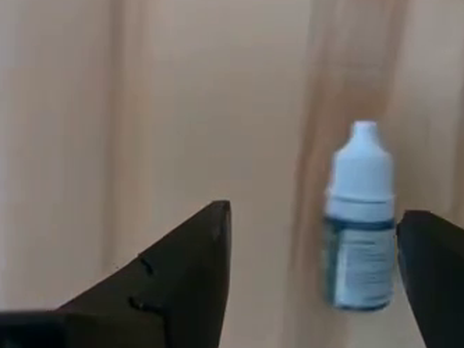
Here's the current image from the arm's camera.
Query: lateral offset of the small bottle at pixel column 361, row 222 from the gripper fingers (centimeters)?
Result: right: 1.1
